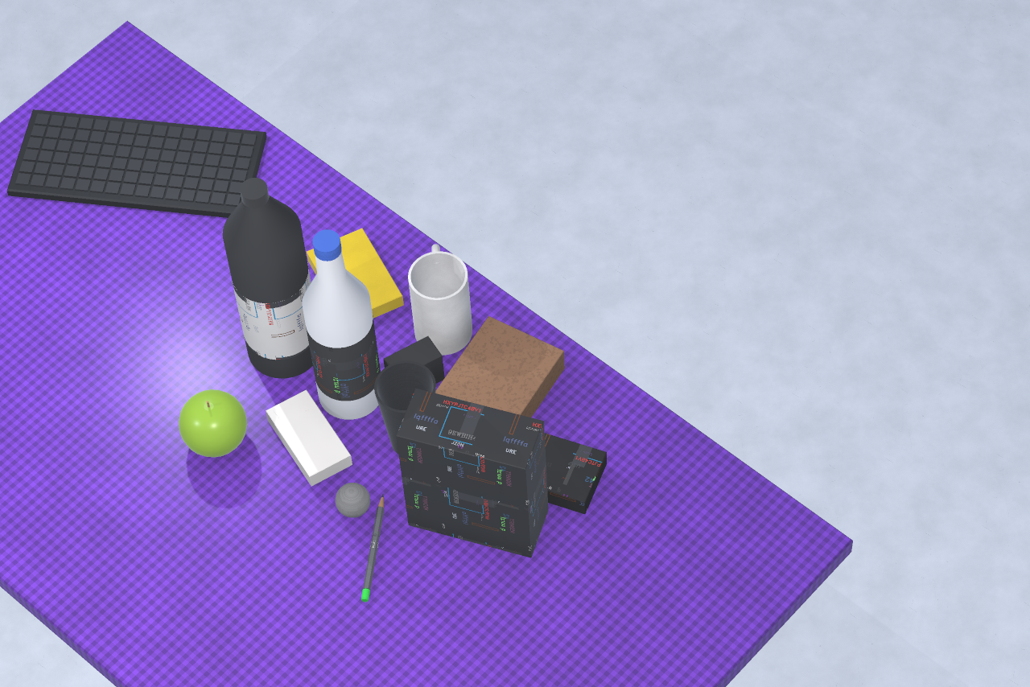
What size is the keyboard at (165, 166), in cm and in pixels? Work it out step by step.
Actual span ~ 30.1 cm
Opposite edges: (19, 152), (256, 175)
Span in the image = sqrt((256 - 19)**2 + (175 - 152)**2) = 238 px
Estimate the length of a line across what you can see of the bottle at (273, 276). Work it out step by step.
Actual span ~ 8.6 cm
Opposite edges: (233, 285), (308, 270)
Span in the image = sqrt((308 - 233)**2 + (285 - 270)**2) = 76 px
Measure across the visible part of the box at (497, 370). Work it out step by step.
Actual span ~ 11.0 cm
Opposite edges: (461, 354), (547, 393)
Span in the image = sqrt((547 - 461)**2 + (393 - 354)**2) = 94 px
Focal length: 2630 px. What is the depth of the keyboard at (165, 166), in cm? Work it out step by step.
Distance from the camera = focal length * actual span / span in the image = 2630 * 30.1 / 238 = 332.6 cm
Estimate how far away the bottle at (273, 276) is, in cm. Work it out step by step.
Distance from the camera = focal length * actual span / span in the image = 2630 * 8.6 / 76 = 297.6 cm
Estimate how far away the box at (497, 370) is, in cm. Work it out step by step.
Distance from the camera = focal length * actual span / span in the image = 2630 * 11.0 / 94 = 307.8 cm
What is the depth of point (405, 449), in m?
2.834
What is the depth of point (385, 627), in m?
2.905
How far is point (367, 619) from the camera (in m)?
2.912
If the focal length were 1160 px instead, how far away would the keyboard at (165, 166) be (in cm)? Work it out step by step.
Distance from the camera = focal length * actual span / span in the image = 1160 * 30.1 / 238 = 146.7 cm
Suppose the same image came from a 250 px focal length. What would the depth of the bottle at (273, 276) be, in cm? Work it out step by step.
Distance from the camera = focal length * actual span / span in the image = 250 * 8.6 / 76 = 28.3 cm
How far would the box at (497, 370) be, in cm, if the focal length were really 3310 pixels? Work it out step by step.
Distance from the camera = focal length * actual span / span in the image = 3310 * 11.0 / 94 = 387.3 cm
